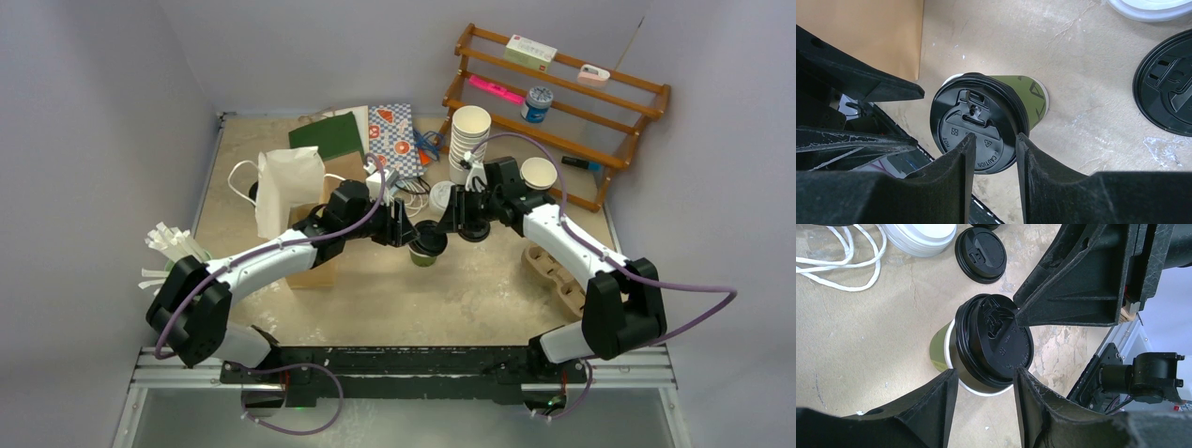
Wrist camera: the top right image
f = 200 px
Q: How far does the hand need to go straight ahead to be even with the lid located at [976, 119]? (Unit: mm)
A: 17 mm
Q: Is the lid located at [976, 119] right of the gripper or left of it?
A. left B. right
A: A. left
